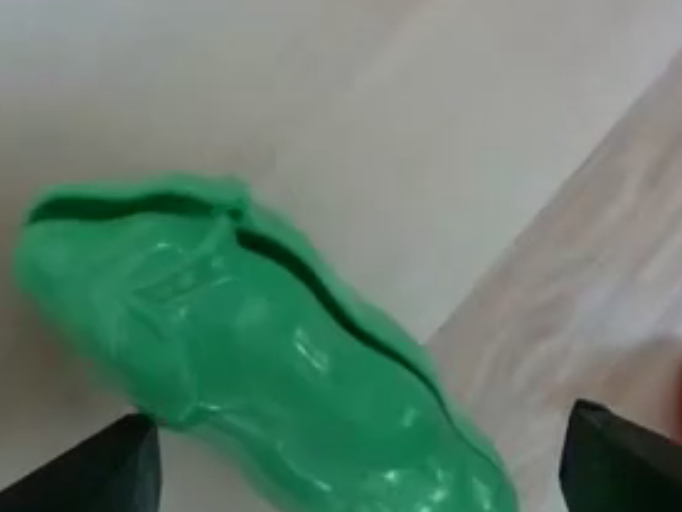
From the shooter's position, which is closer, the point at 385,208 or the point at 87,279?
the point at 87,279

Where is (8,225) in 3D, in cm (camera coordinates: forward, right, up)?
(10.4, -4.4, 0.4)

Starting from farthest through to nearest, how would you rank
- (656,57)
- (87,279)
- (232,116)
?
1. (656,57)
2. (232,116)
3. (87,279)

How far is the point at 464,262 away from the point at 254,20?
0.180ft

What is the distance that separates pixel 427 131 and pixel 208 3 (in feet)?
0.14

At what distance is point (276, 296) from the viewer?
99 mm

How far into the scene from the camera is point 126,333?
0.306 ft

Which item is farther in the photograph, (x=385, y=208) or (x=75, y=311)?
(x=385, y=208)

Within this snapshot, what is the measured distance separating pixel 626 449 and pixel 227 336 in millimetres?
48

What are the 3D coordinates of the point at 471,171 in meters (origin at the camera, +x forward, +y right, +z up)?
(0.139, 0.022, 0.014)

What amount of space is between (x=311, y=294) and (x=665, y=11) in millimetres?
97

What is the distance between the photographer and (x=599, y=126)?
15.2 cm

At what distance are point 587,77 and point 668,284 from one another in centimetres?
4.8

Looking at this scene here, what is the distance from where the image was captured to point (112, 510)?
3.21 inches

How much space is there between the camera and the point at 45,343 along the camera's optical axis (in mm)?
108

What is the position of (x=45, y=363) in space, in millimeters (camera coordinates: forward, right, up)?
(108, -42, -15)

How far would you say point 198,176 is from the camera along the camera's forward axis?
0.11m

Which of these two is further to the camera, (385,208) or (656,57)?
(656,57)

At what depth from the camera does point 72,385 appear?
0.11 metres

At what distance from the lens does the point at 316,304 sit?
10.4cm

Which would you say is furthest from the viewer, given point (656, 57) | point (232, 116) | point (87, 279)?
point (656, 57)

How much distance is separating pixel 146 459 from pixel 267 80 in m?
0.06

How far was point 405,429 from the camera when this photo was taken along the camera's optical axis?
0.11 meters
